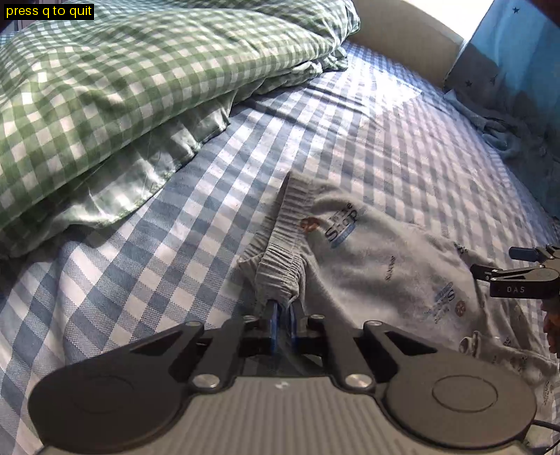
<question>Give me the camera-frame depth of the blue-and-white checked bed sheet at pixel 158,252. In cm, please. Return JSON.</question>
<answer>{"estimate_cm": 19.2}</answer>
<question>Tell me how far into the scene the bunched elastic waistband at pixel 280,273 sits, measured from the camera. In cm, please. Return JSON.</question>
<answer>{"estimate_cm": 16.9}</answer>
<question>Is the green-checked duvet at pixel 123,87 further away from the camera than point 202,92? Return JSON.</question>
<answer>{"estimate": false}</answer>
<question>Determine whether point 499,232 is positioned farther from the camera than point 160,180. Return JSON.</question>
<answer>{"estimate": true}</answer>
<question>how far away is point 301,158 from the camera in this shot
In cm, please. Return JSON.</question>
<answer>{"estimate_cm": 29.5}</answer>
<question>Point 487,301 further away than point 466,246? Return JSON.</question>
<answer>{"estimate": false}</answer>
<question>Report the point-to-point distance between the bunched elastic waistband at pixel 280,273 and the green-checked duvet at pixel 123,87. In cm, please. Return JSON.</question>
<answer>{"estimate_cm": 19.4}</answer>
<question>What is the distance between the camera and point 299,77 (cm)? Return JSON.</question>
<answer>{"estimate_cm": 36.0}</answer>
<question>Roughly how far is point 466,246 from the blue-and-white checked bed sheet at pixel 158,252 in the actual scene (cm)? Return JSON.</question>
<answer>{"estimate_cm": 37.2}</answer>
